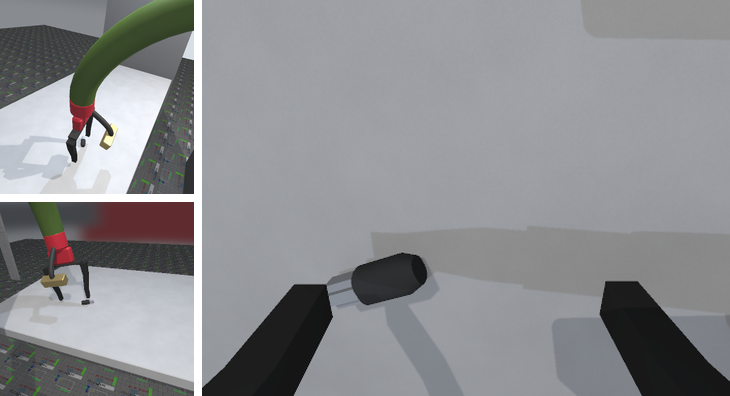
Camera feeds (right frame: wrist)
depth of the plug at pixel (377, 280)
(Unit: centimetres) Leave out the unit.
12.4

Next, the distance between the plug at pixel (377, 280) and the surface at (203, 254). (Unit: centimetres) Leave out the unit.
9.3

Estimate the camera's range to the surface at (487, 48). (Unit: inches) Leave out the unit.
3.9

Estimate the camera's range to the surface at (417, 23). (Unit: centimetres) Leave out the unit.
10.0

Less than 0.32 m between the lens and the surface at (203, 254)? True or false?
true

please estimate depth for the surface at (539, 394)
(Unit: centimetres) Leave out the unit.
15.2

